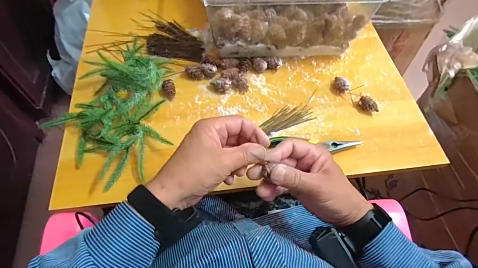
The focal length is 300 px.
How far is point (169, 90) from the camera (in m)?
0.496
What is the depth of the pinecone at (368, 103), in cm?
50.8
